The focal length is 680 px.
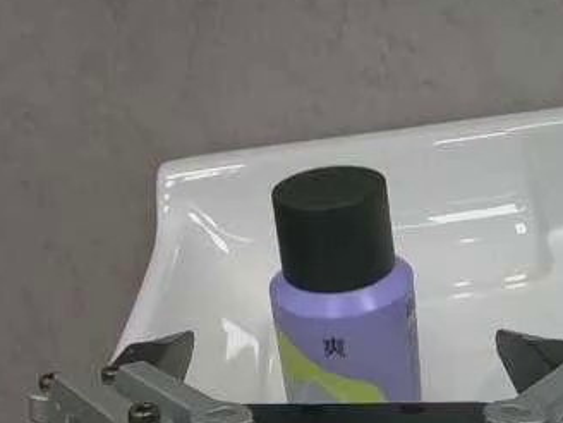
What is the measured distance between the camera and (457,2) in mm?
375

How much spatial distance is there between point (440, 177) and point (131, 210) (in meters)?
0.19

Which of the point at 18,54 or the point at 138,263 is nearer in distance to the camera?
the point at 18,54

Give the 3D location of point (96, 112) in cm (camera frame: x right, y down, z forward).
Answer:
(-10.9, -5.9, 40.2)

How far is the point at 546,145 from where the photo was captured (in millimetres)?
383

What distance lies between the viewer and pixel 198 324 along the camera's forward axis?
32.4 cm

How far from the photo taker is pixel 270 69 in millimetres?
391

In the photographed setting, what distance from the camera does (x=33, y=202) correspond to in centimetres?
42.6

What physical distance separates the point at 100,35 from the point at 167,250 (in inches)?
5.14

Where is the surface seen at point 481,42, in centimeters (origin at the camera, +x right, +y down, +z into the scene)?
(11.6, -9.8, 38.4)

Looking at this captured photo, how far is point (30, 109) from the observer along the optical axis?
40.2 cm

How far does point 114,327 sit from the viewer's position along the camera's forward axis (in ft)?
1.52

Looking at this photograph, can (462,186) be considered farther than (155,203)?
No

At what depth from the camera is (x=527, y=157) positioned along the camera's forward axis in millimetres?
383

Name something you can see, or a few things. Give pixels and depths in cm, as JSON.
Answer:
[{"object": "black cap", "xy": [335, 232], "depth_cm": 18.6}]

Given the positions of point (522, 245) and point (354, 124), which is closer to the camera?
point (522, 245)

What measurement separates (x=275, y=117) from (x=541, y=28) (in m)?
0.16

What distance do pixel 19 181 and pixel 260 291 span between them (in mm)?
172
